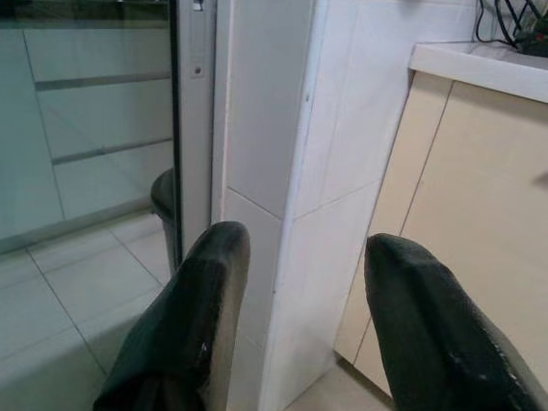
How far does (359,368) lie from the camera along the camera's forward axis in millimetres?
885

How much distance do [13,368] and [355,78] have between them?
1.016m

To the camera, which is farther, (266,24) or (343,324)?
(343,324)

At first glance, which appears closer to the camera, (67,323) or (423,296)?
(423,296)

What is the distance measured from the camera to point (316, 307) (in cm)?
74.4

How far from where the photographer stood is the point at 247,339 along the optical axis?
72.8 cm

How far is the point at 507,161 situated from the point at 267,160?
33.5 centimetres

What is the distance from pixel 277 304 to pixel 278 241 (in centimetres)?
13.4

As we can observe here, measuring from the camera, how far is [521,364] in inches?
2.40

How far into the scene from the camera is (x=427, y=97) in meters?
0.589

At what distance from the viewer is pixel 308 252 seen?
0.629 meters

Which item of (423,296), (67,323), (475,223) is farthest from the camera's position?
(67,323)

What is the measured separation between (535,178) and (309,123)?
31.8 centimetres

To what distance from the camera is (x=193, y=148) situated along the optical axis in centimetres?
56.8

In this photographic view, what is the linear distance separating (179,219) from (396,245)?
558 millimetres

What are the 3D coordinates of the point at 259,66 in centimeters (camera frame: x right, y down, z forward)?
(-1.7, -16.7, 47.5)

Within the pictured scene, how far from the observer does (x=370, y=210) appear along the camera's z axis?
0.707 meters

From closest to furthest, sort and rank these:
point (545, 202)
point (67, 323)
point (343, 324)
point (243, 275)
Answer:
point (243, 275) → point (545, 202) → point (343, 324) → point (67, 323)

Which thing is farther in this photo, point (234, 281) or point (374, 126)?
point (374, 126)

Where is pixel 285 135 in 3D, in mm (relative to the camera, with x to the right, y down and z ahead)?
(14, -87, 489)

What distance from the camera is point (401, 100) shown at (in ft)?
2.016

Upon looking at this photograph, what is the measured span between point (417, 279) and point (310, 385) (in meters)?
0.949

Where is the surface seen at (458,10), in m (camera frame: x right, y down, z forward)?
(0.292, -0.308, 0.620)
